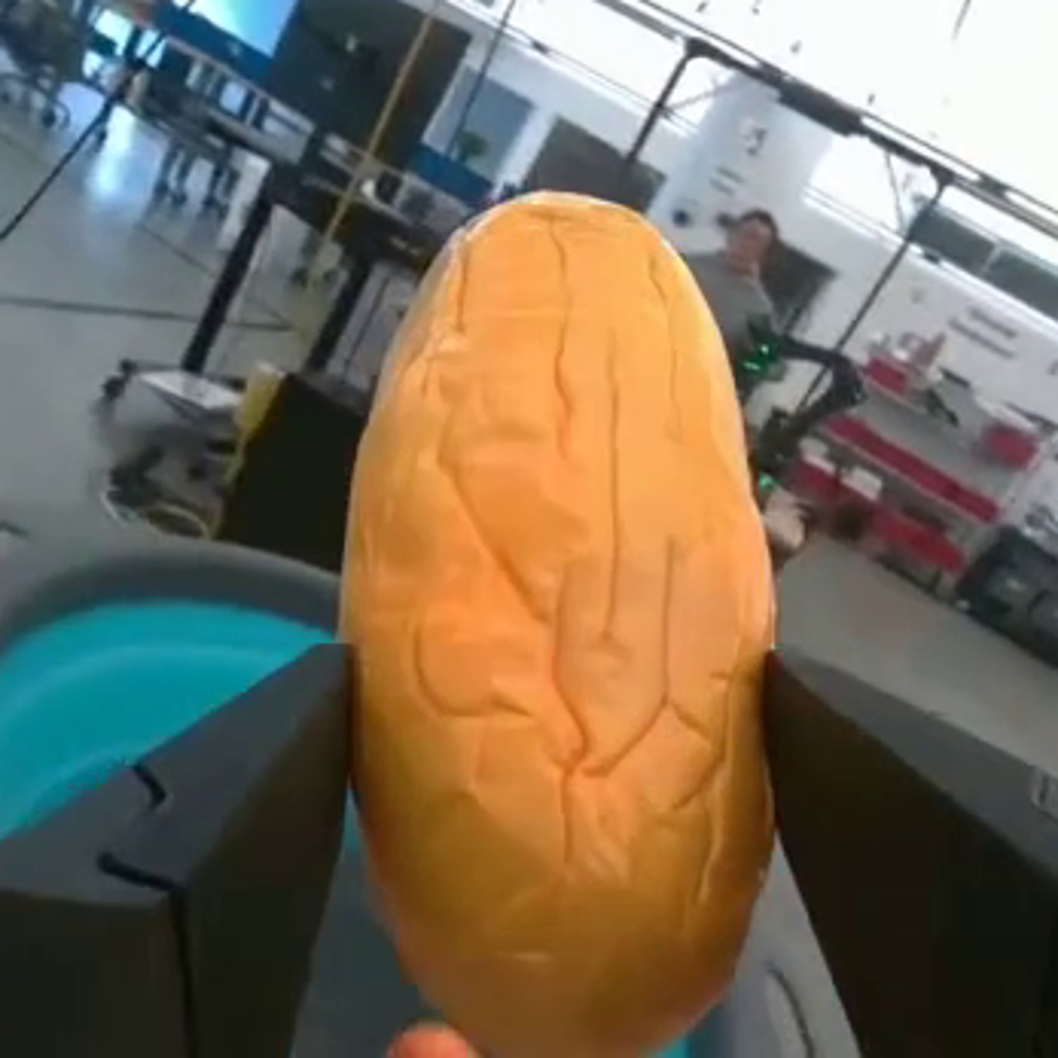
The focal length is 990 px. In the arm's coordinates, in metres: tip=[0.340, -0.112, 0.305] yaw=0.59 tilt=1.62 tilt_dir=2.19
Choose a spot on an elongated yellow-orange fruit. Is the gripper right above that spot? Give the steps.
Elongated yellow-orange fruit: at (556, 580)
Spot straight below the gripper: (580, 684)
Gap right in the picture ~ -0.011 m
Gap up in the picture ~ -0.009 m, ignoring height (the point only appears above the landing spot because of the viewpoint)
Picture right, in the arm's axes = (cos(yaw), sin(yaw)) = (cos(0.59), sin(0.59)) = (0.831, 0.556)
Picture up, in the arm's axes = (-sin(yaw), cos(yaw)) = (-0.556, 0.831)
Move = gap right * picture right + gap up * picture up = -0.011 * (0.831, 0.556) + (-0.009) * (-0.556, 0.831) = (-0.004, -0.014) m
Goal = tip + move = (0.340, -0.112) + (-0.004, -0.014) = (0.336, -0.126) m
Length of the move = sqrt((-0.004)**2 + (-0.014)**2) = 0.015 m
Lined up (within 0.02 m)? 0.015 < 0.02, so yes
